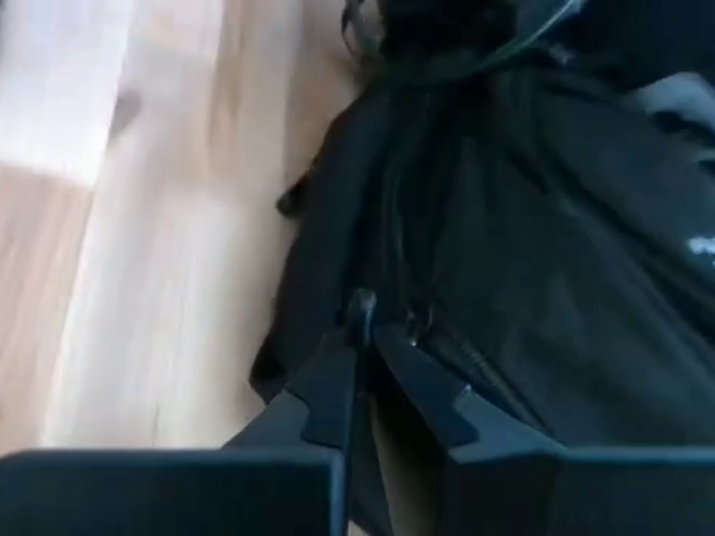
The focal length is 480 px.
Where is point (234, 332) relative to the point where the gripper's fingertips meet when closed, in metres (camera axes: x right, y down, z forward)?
(-0.055, 0.009, 0.098)

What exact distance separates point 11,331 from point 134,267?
0.050 metres

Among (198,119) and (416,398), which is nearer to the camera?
(416,398)

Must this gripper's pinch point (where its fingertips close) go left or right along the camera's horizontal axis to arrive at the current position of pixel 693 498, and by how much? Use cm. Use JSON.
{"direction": "right", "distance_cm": 2.4}

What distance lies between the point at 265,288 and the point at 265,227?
1.27 inches

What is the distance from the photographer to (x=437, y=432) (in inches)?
2.46

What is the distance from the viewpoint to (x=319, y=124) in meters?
0.288

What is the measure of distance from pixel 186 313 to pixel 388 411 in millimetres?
139

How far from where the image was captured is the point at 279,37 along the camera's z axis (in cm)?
29.5

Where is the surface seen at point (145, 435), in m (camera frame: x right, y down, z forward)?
(-0.079, 0.062, 0.172)

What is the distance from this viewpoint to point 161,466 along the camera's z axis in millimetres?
33

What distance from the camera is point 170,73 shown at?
237mm

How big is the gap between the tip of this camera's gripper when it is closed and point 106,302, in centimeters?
12.2

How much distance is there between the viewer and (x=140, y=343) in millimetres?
183

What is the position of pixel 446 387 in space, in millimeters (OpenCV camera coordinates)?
(14, 19, 76)

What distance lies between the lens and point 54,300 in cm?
16.9

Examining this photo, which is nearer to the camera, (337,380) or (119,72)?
(337,380)

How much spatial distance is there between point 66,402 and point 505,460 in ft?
0.546

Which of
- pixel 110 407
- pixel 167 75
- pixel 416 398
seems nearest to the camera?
pixel 416 398

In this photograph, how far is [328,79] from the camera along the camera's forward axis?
1.008 feet

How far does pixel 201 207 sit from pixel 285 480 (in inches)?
7.96

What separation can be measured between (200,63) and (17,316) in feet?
0.524

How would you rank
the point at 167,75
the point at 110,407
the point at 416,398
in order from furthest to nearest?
the point at 167,75 → the point at 110,407 → the point at 416,398

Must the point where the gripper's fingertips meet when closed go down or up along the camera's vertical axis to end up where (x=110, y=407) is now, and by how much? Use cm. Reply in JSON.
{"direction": "down", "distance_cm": 3.2}

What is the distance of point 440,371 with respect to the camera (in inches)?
3.24

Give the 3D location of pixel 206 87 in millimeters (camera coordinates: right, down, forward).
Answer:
(-80, -95, 248)
